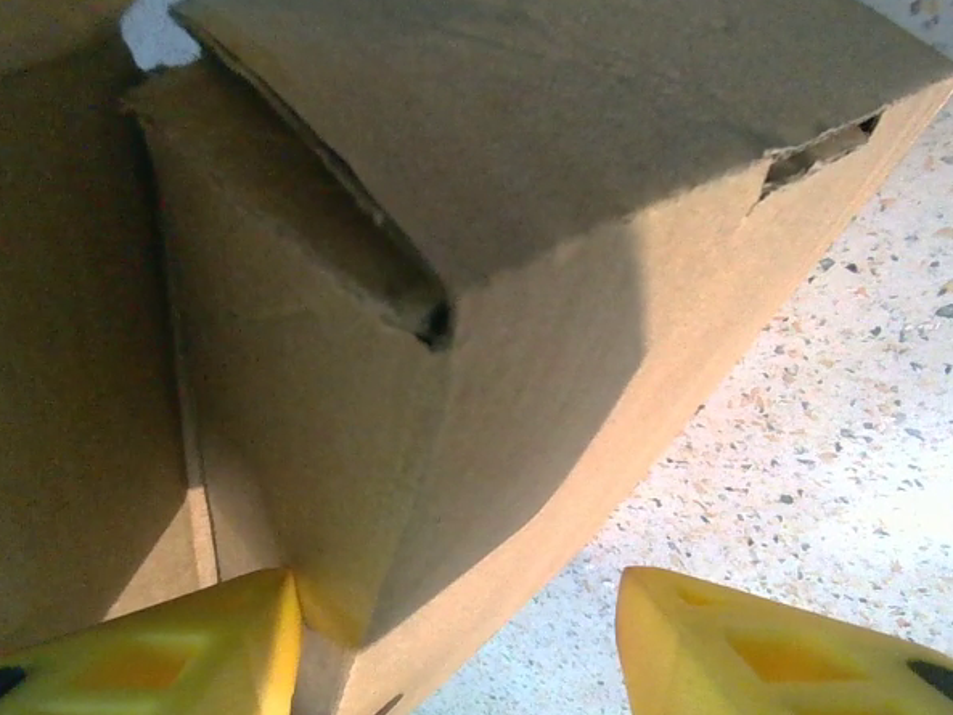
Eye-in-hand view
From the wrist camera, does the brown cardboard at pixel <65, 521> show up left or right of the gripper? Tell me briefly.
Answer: In this image, the brown cardboard at pixel <65, 521> sits on the gripper's left.
